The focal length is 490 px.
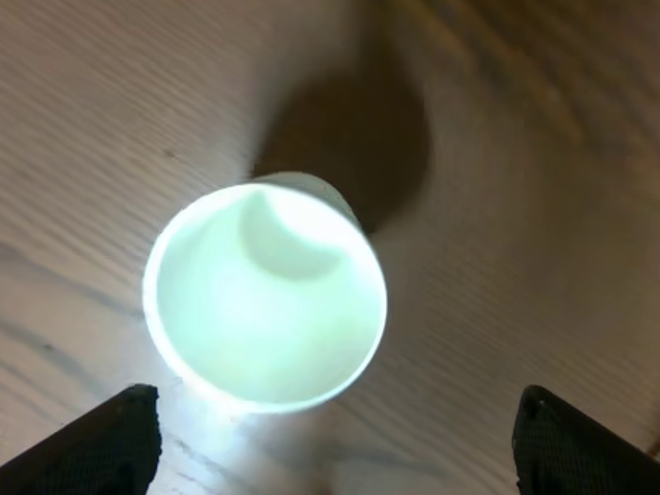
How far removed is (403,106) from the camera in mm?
213

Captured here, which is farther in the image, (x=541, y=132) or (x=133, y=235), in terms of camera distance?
(x=133, y=235)

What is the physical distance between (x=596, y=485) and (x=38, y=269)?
25.7cm

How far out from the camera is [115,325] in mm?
253

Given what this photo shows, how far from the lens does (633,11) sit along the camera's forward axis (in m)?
0.197

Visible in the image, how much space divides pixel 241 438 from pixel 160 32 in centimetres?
21.2

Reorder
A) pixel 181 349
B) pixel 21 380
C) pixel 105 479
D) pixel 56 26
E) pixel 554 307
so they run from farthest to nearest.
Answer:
pixel 21 380 → pixel 554 307 → pixel 56 26 → pixel 181 349 → pixel 105 479

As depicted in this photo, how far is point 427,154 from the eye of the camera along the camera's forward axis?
0.219 meters

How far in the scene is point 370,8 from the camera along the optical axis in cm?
20.1

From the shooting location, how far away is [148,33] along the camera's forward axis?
20.8 centimetres

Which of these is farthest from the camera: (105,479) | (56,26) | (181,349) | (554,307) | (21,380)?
(21,380)

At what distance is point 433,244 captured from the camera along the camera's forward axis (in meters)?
0.233

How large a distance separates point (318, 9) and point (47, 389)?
0.243 metres

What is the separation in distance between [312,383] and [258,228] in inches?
3.56

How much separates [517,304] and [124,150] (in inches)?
7.96

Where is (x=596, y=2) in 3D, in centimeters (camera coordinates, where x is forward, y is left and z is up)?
(19.7, -11.0, 10.1)

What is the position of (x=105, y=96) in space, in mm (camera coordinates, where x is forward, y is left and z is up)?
(217, 101, 68)

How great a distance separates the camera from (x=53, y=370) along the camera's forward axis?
26.4 cm

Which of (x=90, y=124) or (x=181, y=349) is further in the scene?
(x=90, y=124)

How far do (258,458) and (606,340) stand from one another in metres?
0.198

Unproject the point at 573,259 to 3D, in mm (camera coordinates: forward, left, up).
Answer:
(232, -117, -6)

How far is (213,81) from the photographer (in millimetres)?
213

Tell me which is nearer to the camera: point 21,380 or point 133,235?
point 133,235
